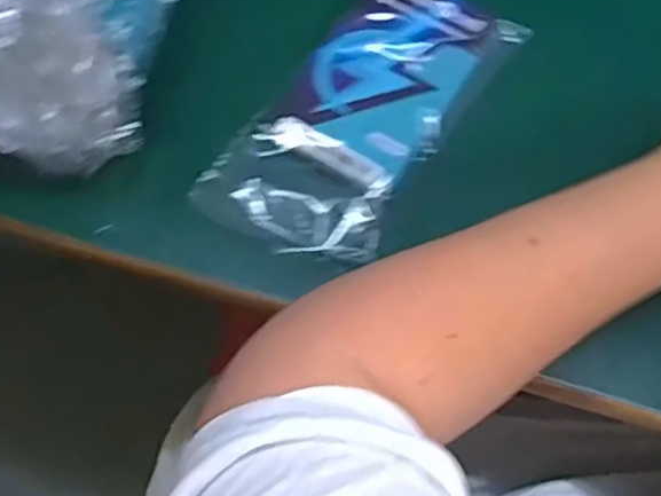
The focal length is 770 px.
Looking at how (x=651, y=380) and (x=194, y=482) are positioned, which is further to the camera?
(x=651, y=380)

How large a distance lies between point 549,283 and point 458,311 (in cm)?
4.0

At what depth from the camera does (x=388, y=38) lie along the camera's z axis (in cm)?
42.6

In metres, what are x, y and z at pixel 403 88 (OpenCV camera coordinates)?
(0.040, -0.086, 0.414)

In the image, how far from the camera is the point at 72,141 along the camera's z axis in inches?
15.03

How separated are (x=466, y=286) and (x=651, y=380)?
0.15m

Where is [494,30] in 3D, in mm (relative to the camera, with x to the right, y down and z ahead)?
(94, -124, 436)

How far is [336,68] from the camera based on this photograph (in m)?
0.42

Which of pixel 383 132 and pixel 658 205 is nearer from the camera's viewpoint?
pixel 658 205

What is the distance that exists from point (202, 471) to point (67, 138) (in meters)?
0.21

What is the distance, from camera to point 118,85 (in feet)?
1.23

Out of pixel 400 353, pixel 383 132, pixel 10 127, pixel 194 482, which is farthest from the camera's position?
pixel 383 132

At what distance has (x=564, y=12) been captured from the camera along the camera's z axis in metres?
0.45

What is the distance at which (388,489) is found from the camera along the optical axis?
221 millimetres

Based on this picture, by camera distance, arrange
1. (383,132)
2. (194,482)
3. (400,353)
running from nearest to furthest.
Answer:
1. (194,482)
2. (400,353)
3. (383,132)

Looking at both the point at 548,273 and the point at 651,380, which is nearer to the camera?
the point at 548,273

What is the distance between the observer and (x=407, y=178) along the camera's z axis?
40.1 centimetres

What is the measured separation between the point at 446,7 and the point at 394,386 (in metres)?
0.25

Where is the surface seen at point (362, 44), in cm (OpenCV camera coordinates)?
(1.8, -11.3, 42.5)

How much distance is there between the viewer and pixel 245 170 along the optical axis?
397mm

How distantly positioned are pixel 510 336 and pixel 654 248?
0.263 feet

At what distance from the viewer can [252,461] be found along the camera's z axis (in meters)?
0.23

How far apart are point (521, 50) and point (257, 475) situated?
0.31 meters
